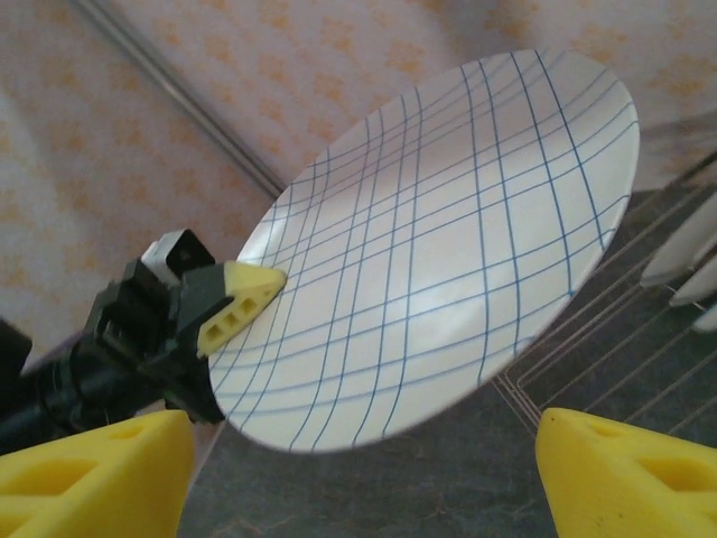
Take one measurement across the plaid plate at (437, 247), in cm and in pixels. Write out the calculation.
True size ≈ 22.4 cm
Opposite edges: (242, 432), (606, 68)
Size in the image = √((606 - 242)² + (432 - 68)²) = 515 px
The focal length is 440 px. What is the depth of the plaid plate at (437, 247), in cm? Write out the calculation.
Depth = focal length · true size / size in the image = 440 · 22.4 / 515 = 19.1 cm
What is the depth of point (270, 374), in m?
0.215
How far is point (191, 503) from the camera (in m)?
0.714
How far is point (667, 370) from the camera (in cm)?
44.5
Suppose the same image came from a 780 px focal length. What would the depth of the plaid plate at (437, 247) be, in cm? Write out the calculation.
Depth = focal length · true size / size in the image = 780 · 22.4 / 515 = 33.9 cm
